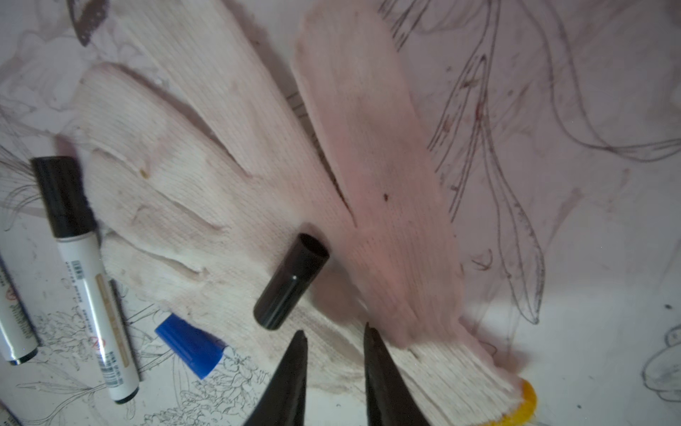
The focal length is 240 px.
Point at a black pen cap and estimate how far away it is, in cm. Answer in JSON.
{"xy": [291, 282], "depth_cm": 8.6}
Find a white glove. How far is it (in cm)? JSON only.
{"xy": [206, 207], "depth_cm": 9.9}
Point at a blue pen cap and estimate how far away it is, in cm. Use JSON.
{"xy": [190, 344], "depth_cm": 12.2}
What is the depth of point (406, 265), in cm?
9.1
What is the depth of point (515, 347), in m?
0.099
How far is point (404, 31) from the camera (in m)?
0.074
